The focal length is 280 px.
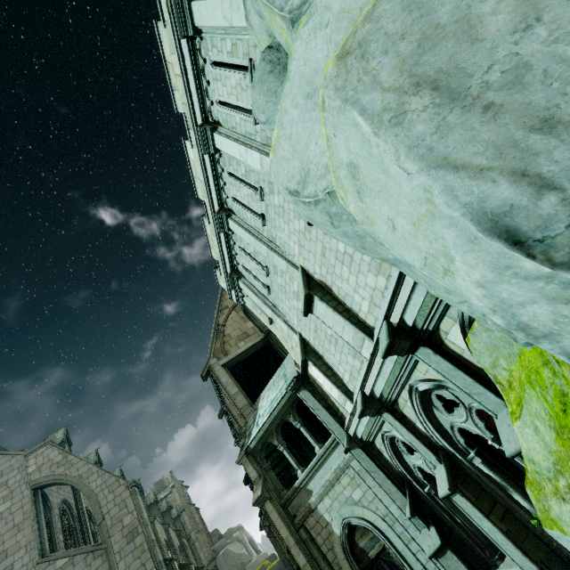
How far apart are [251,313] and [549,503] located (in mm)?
17862

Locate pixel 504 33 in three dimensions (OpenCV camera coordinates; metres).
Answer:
(1.05, -1.21, 1.37)

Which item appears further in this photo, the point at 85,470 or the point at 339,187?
the point at 85,470

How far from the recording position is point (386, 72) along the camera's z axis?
5.53 feet

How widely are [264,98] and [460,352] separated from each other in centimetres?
614

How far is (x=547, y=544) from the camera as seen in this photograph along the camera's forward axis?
19.5 ft

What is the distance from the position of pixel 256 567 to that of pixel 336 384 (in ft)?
180

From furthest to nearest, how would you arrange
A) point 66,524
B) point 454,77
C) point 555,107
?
1. point 66,524
2. point 454,77
3. point 555,107

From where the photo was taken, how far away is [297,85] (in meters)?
3.86

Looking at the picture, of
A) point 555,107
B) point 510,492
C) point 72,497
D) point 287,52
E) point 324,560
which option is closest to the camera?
point 555,107

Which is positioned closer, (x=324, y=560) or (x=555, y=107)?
(x=555, y=107)

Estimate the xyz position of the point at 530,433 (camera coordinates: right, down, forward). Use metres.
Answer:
(3.06, 1.85, 3.55)

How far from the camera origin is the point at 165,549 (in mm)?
34906

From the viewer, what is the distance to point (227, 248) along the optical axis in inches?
528

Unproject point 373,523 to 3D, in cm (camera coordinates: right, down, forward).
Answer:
(307, 824, 986)

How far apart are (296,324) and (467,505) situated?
23.0 ft

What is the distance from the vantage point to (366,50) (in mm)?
1773

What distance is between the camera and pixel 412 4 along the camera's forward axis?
5.37 feet

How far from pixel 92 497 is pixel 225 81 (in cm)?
2240

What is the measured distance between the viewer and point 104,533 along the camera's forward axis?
1558 cm

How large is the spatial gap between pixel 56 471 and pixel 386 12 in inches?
1006

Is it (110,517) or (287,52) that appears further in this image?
(110,517)

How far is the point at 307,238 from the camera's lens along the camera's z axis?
8062mm
